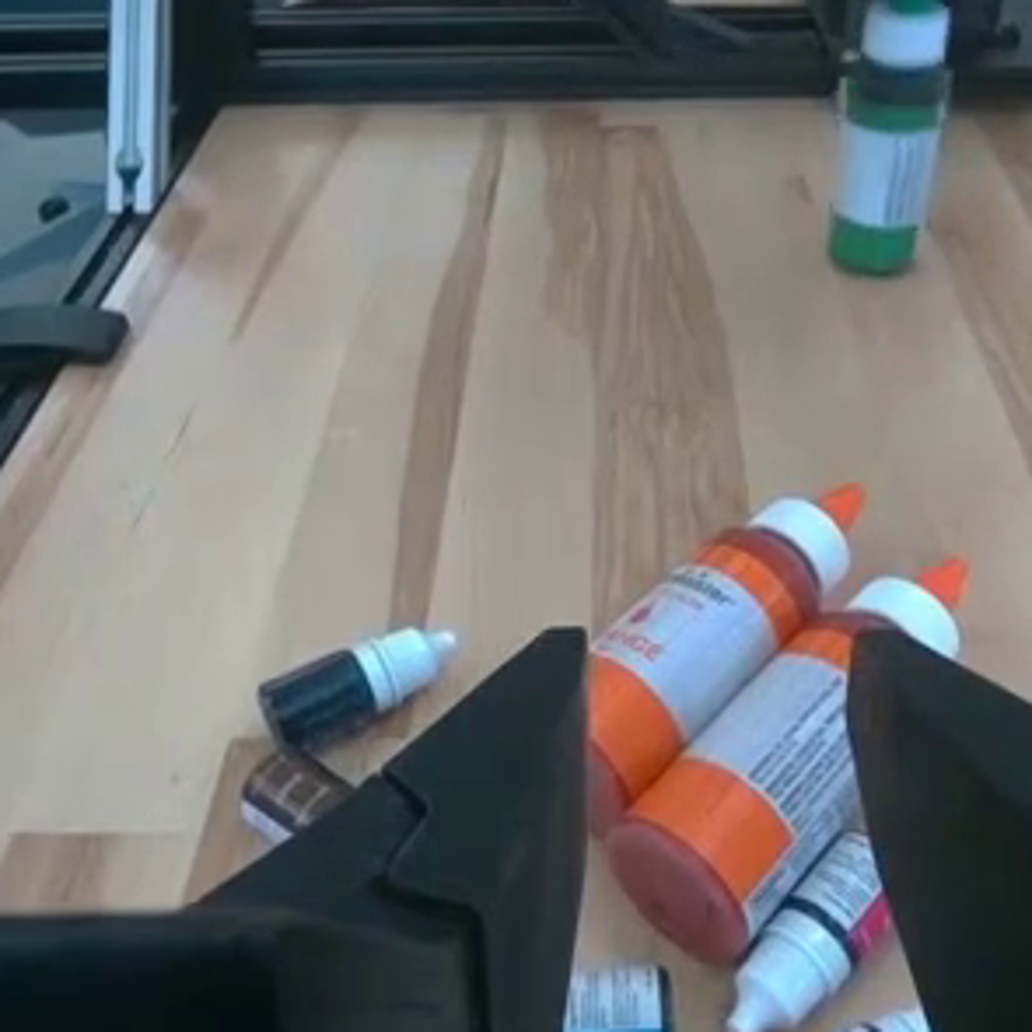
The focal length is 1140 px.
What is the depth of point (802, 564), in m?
0.280
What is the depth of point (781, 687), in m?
0.245
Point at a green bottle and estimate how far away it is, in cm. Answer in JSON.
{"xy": [900, 82], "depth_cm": 38.7}
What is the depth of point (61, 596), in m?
0.314
